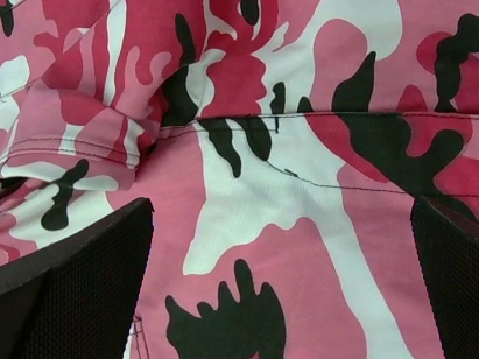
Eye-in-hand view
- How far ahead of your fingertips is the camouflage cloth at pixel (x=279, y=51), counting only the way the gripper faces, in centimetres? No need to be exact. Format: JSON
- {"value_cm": 14}
